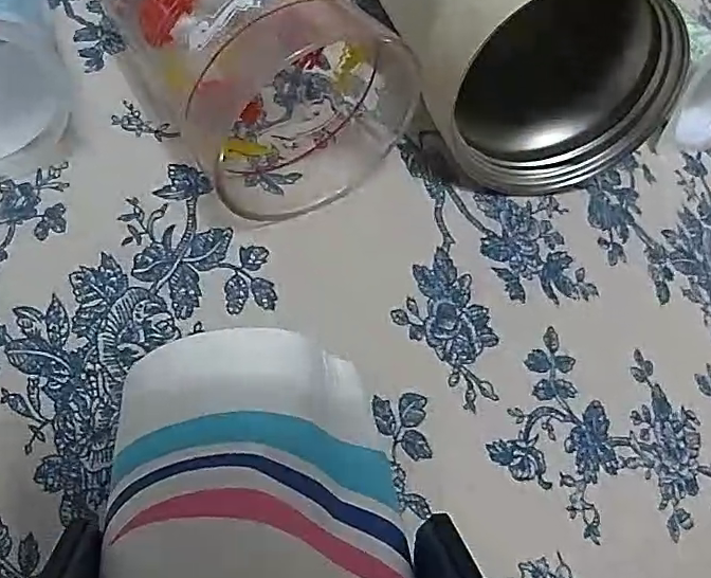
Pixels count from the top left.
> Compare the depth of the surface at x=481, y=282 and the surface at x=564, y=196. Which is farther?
surface at x=564, y=196
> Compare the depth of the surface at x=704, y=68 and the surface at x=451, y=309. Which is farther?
surface at x=704, y=68
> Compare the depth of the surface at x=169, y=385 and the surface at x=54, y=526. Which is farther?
surface at x=54, y=526
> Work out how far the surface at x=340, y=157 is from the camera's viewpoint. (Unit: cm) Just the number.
20.9
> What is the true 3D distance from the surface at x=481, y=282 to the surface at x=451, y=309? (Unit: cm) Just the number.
1.6
